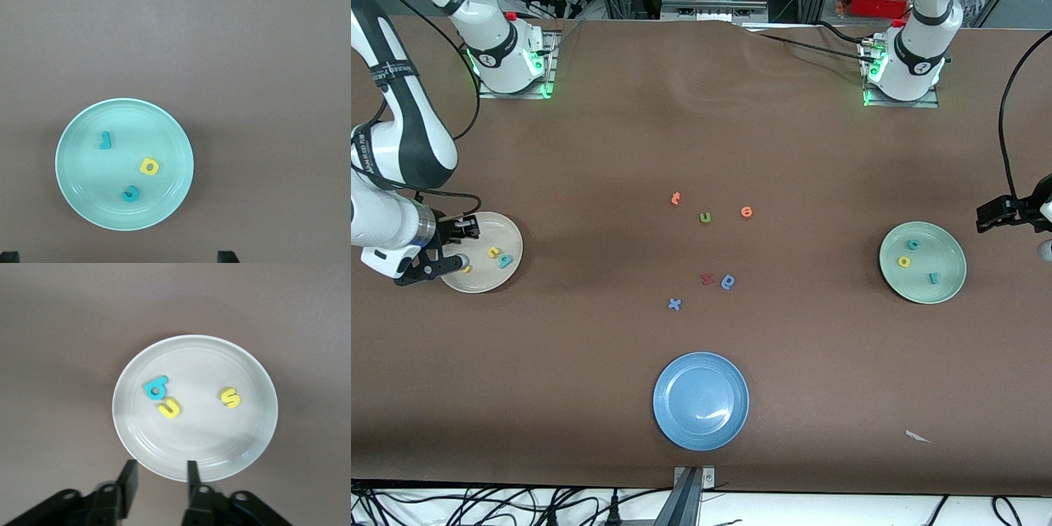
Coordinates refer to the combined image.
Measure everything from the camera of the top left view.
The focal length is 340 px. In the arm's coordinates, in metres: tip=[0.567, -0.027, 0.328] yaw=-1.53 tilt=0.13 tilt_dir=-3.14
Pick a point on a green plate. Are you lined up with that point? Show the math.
Green plate: at (86, 180)
Going straight down, the gripper lands at: (134, 124)
Error right in the picture ≈ -0.073 m
Error up in the picture ≈ -0.082 m
Picture right, in the arm's axes = (cos(yaw), sin(yaw)) = (cos(-1.53), sin(-1.53)) = (0.041, -0.999)
Picture up, in the arm's axes = (-sin(yaw), cos(yaw)) = (0.999, 0.041)
Move = error right × picture right + error up × picture up = -0.073 × (0.041, -0.999) + (-0.082) × (0.999, 0.041) = (-0.085, 0.070) m
Target = tip + move = (0.567, -0.027) + (-0.085, 0.070) = (0.482, 0.043) m
Distance to move = √((-0.085)² + 0.070²) = 0.110 m
Lined up (within 0.02 m)? 0.110 ≥ 0.02, so no
